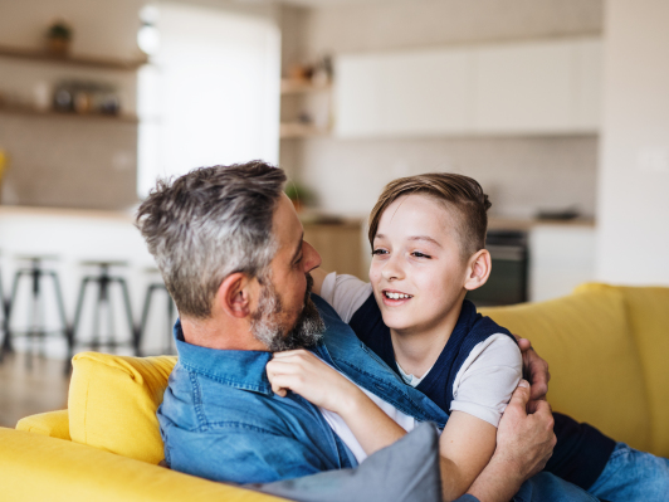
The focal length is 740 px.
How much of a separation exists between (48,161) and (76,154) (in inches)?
10.1

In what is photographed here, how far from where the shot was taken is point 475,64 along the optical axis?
6756 mm

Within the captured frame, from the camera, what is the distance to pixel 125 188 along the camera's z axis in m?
7.07

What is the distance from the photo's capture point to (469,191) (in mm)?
1403

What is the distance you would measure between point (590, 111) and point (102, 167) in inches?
174

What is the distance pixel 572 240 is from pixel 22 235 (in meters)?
4.24

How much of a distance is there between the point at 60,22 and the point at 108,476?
246 inches

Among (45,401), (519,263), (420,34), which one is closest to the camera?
(45,401)

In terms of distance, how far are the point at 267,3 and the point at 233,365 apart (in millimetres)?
7158

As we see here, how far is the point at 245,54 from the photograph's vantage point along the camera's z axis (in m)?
7.65

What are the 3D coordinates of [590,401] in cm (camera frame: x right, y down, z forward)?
(70, 41, 204)

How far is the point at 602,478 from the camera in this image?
1.61 m

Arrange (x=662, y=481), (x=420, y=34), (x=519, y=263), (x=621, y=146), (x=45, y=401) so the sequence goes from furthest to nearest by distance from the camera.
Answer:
(x=420, y=34)
(x=519, y=263)
(x=621, y=146)
(x=45, y=401)
(x=662, y=481)

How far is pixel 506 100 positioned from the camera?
661 cm

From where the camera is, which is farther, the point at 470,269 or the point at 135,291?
the point at 135,291

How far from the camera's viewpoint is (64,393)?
4.35 m

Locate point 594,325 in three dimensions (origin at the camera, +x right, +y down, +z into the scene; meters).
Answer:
(0.76, 0.22, 2.18)

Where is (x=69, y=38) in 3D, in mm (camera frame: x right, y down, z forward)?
(-2344, -1882, 6519)

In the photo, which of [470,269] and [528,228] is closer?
[470,269]

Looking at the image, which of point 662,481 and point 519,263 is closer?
point 662,481

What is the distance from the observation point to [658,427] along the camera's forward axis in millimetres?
2258

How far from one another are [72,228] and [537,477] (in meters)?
4.63

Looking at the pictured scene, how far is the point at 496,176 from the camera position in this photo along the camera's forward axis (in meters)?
7.17
